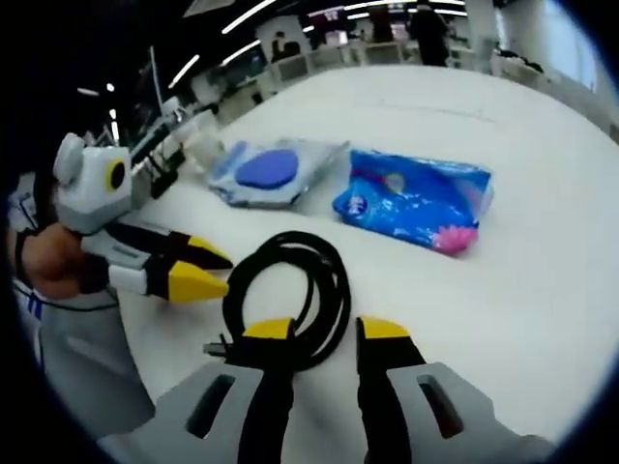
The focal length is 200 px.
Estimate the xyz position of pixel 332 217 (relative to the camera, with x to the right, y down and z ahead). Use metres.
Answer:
(0.012, -0.007, 0.185)

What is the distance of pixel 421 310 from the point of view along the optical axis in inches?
4.39

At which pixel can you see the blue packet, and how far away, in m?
(418,198), 0.158 m

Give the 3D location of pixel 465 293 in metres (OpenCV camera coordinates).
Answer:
(0.098, 0.045, 0.106)

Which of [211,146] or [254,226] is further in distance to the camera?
[211,146]

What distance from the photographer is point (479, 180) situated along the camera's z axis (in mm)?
123

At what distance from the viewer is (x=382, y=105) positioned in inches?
13.12

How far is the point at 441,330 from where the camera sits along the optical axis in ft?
0.323

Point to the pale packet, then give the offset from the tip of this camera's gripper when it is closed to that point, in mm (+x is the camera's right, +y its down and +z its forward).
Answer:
(273,172), offset (-68, -122, 118)

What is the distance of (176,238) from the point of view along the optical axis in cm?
15.6

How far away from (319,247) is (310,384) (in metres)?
0.100

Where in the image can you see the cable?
(290, 290)

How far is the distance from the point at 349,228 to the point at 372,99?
354 millimetres

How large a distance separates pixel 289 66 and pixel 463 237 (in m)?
2.622

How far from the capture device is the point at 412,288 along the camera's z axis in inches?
4.85

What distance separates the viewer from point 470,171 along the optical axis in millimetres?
129

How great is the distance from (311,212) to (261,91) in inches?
173.87

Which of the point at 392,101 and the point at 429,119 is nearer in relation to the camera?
the point at 429,119

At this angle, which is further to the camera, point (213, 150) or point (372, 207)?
point (213, 150)

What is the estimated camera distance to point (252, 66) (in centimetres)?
322.6
